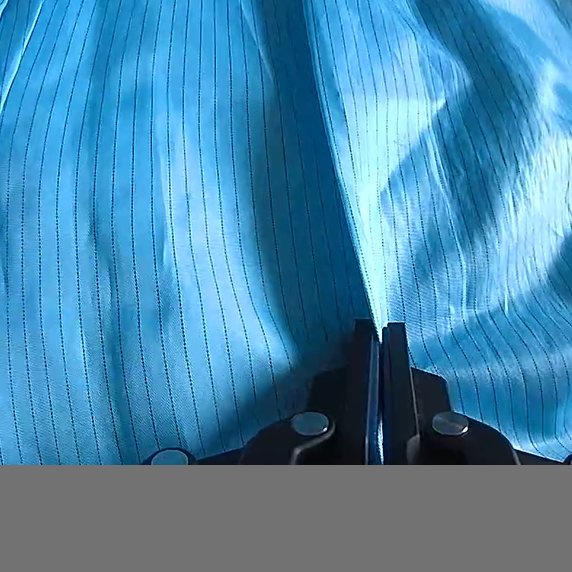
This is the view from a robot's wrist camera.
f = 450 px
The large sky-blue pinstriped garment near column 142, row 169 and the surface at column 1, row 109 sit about 5.2 centimeters from each other.
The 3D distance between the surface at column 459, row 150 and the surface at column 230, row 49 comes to 9.5 centimeters.
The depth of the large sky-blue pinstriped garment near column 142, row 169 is 12.5 centimeters.
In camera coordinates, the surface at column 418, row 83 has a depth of 16.8 centimeters.
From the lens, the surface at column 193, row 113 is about 13.8 centimeters away.
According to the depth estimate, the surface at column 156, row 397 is 10.2 centimeters from the camera.
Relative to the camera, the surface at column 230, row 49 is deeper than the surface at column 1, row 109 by 3.9 centimeters.
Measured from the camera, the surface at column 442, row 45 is 18.8 centimeters away.
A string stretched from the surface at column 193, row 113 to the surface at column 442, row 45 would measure 12.3 centimeters.
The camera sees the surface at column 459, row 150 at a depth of 16.3 centimeters.
